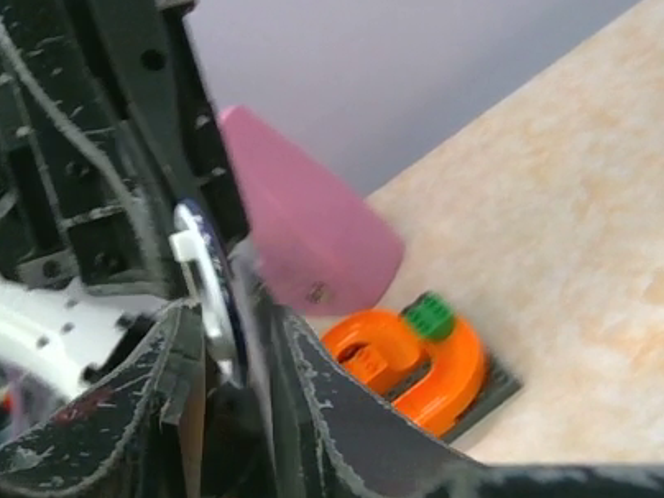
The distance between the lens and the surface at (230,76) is 728 millimeters.
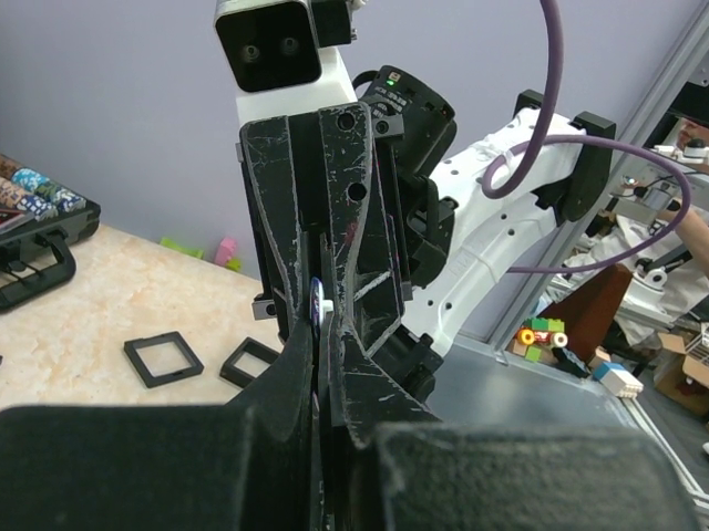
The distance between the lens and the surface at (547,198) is 491 millimeters.
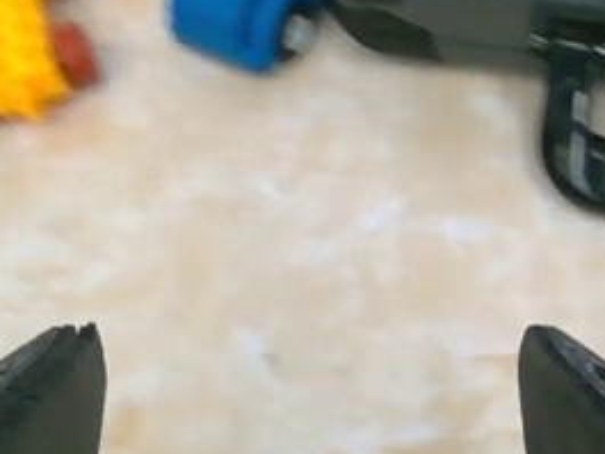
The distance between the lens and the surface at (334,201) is 384 millimeters.
